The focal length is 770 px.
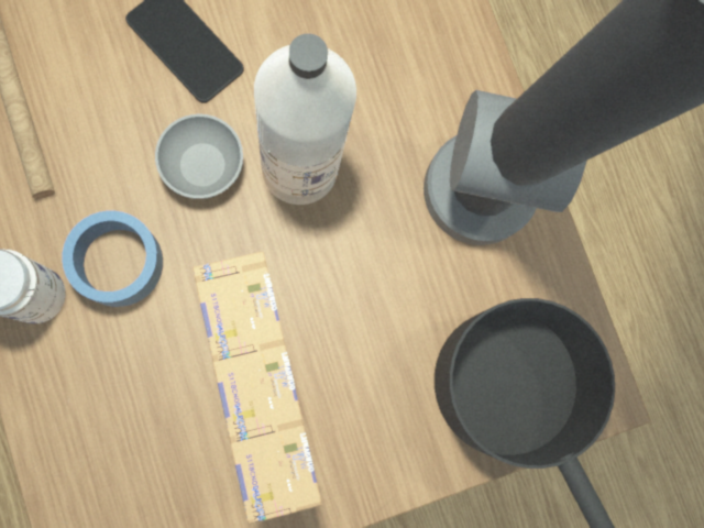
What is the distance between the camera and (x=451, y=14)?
933 millimetres

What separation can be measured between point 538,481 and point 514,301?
0.882m

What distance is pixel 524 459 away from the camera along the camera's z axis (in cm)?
81.3

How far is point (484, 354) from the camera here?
867mm

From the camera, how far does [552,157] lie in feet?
1.957

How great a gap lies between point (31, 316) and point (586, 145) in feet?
1.839

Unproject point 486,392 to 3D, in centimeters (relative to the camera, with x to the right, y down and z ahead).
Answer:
(15.0, 14.3, 86.0)

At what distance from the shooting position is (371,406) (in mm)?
850

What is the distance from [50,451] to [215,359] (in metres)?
0.364

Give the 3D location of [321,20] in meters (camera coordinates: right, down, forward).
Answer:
(-0.036, -0.291, 0.917)

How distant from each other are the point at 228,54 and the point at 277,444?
514 millimetres

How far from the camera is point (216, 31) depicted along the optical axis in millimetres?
903

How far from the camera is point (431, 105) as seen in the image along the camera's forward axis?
912 millimetres

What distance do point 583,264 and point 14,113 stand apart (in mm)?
665

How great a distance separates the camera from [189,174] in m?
0.869

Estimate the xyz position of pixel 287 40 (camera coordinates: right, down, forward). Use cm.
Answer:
(-7.6, -26.5, 90.9)

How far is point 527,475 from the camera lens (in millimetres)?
1545

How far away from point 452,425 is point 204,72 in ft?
1.596

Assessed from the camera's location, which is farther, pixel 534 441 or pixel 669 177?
pixel 669 177
